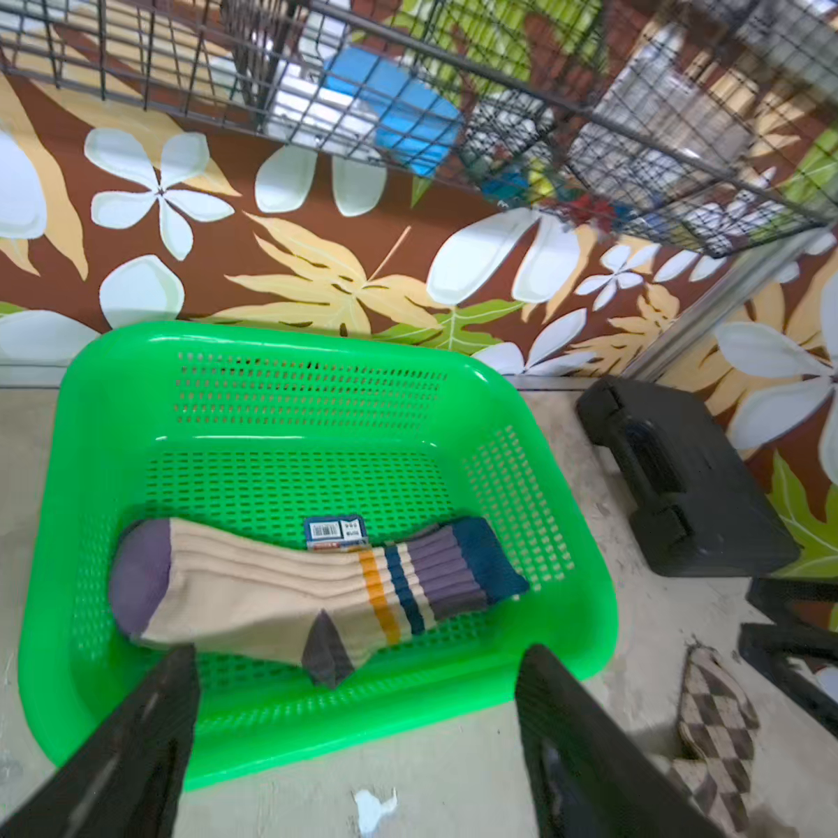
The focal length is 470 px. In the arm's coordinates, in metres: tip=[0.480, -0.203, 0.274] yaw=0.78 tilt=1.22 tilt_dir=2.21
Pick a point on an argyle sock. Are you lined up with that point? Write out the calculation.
Argyle sock: pixel (212, 589)
Where the gripper would land if lowered straight down: (231, 776)
Offset right in the picture ~ -0.020 m
Offset up in the picture ~ 0.103 m
Picture right, in the arm's axes = (cos(yaw), sin(yaw)) = (cos(0.78), sin(0.78)) = (0.711, 0.703)
Picture up, in the arm's axes = (-sin(yaw), cos(yaw)) = (-0.703, 0.711)
Move = offset right * picture right + offset up * picture up = -0.020 * (0.711, 0.703) + 0.103 * (-0.703, 0.711) = (-0.087, 0.059) m
New position = tip + move = (0.480, -0.203) + (-0.087, 0.059) = (0.393, -0.144) m
Distance to move = sqrt((-0.087)**2 + 0.059**2) = 0.105 m
Lined up (within 0.02 m)? 0.105 >= 0.02, so no
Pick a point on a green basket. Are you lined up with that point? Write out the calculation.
Green basket: pixel (236, 429)
Where the gripper would land if lowered straight down: (231, 776)
Offset right in the picture ~ -0.027 m
Offset up in the picture ~ 0.237 m
Picture right, in the arm's axes = (cos(yaw), sin(yaw)) = (cos(0.78), sin(0.78)) = (0.711, 0.703)
Picture up, in the arm's axes = (-sin(yaw), cos(yaw)) = (-0.703, 0.711)
Move = offset right * picture right + offset up * picture up = -0.027 * (0.711, 0.703) + 0.237 * (-0.703, 0.711) = (-0.186, 0.150) m
New position = tip + move = (0.480, -0.203) + (-0.186, 0.150) = (0.294, -0.053) m
Distance to move = sqrt((-0.186)**2 + 0.150**2) = 0.239 m
Lined up (within 0.02 m)? 0.239 >= 0.02, so no
